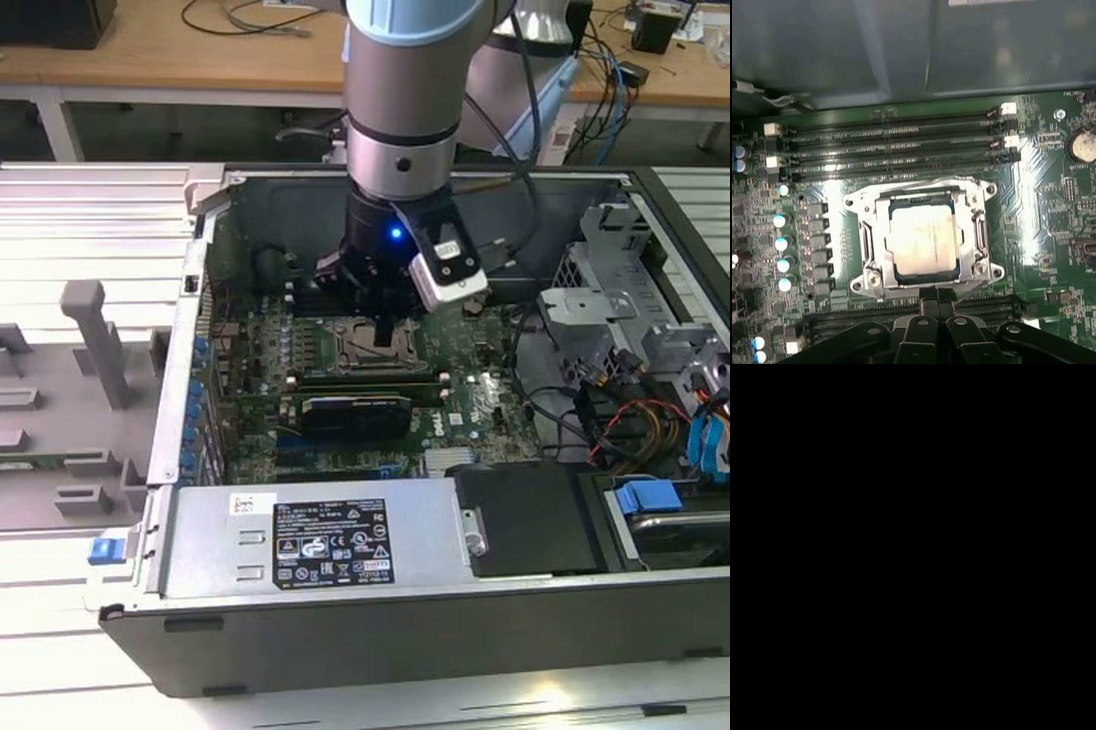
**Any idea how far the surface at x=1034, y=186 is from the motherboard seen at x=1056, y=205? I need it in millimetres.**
20 millimetres.

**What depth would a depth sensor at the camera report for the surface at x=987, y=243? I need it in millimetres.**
198 millimetres.

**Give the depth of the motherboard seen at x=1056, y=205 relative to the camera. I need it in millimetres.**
203 millimetres.

